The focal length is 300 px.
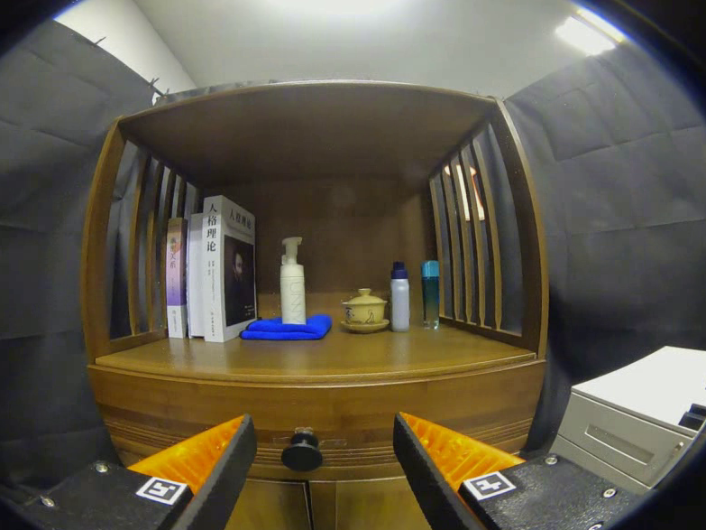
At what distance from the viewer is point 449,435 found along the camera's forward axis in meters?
0.107

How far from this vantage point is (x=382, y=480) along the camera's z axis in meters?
0.231

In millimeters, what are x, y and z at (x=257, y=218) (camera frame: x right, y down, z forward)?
(-208, -123, 623)

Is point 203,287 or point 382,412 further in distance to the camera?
point 203,287

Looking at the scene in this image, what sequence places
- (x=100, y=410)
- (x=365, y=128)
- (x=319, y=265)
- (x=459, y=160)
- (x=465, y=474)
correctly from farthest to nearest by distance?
(x=319, y=265)
(x=459, y=160)
(x=365, y=128)
(x=100, y=410)
(x=465, y=474)

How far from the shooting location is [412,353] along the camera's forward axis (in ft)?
1.118

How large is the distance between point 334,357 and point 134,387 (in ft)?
0.771

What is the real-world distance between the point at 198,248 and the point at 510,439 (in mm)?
546

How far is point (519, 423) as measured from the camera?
253mm

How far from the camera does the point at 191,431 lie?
22.0 cm

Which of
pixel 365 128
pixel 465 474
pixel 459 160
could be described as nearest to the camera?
pixel 465 474

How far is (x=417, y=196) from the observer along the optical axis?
664 mm

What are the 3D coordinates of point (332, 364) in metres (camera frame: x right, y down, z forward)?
(-0.021, 0.121, 0.299)

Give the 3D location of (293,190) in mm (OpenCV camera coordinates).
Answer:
(-130, -194, 641)

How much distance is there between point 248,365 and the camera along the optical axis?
11.33 inches

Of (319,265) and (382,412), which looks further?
(319,265)

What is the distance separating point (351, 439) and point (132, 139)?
549 mm

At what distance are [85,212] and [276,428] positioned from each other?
1004 mm

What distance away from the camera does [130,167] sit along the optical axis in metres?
0.883

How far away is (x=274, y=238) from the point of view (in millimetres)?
620

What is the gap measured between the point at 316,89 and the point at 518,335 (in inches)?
16.99

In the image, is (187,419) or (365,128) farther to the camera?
(365,128)

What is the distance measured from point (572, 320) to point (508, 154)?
3.152ft
